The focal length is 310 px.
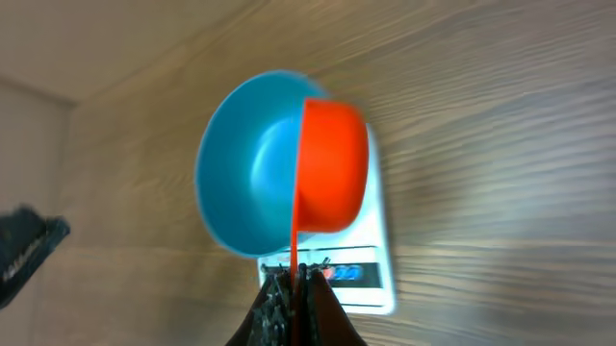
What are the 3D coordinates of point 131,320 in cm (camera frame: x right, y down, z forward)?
(-28.7, 24.6, 51.1)

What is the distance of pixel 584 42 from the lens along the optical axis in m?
0.245

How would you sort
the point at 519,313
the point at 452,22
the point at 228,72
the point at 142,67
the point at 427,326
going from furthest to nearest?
1. the point at 142,67
2. the point at 228,72
3. the point at 452,22
4. the point at 427,326
5. the point at 519,313

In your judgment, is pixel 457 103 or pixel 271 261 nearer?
pixel 457 103

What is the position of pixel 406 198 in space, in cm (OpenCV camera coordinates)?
(9.7, 2.6, 30.0)

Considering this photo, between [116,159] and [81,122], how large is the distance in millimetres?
246

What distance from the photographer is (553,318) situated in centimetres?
22.6

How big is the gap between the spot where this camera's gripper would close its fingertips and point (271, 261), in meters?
0.266

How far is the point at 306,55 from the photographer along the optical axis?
403mm

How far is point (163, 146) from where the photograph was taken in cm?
54.9

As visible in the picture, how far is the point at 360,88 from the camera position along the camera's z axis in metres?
0.349

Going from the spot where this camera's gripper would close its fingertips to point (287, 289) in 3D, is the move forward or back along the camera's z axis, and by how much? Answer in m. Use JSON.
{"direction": "back", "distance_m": 0.018}

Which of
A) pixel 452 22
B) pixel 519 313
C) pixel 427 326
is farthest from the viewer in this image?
pixel 452 22

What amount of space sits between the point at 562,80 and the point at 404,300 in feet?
0.742

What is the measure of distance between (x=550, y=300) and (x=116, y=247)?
63.7cm

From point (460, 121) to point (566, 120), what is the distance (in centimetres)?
7.6

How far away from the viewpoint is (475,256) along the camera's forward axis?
0.852ft

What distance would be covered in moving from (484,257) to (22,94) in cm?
99.6

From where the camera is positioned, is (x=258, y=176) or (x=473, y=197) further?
(x=258, y=176)

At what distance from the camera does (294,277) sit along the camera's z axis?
84 millimetres

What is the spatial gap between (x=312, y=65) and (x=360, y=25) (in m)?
0.074

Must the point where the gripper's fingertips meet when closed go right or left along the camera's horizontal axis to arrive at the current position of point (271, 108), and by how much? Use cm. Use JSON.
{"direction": "left", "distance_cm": 3.5}

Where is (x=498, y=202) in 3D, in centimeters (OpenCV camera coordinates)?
(16.0, 2.5, 25.8)

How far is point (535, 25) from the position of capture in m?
0.266

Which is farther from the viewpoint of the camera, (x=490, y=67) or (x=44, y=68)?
(x=44, y=68)

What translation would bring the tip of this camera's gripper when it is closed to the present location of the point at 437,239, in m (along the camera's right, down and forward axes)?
(0.118, 0.026, 0.183)

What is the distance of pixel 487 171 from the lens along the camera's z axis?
0.266 meters
